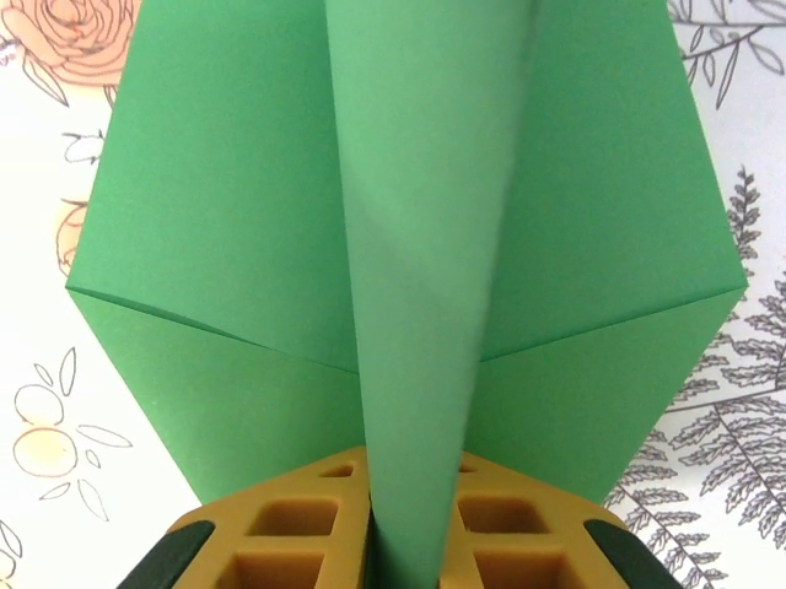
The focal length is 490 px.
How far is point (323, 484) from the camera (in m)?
0.075
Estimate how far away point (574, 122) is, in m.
0.077
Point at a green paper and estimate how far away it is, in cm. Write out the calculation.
Position in the image: (528, 226)
Edges: (73, 294), (738, 294)
Span in pixels = 738 - 73 = 665 px
Actual span ~ 10.9 cm
Depth = focal length * actual span / span in pixels = 490 * 10.9 / 665 = 8.0 cm
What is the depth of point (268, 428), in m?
0.085
